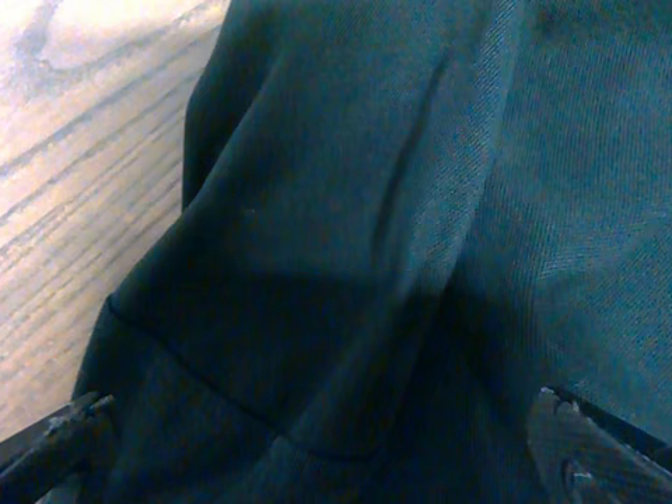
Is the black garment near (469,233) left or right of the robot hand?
right

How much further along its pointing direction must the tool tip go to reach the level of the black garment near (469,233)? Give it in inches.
1.9 inches

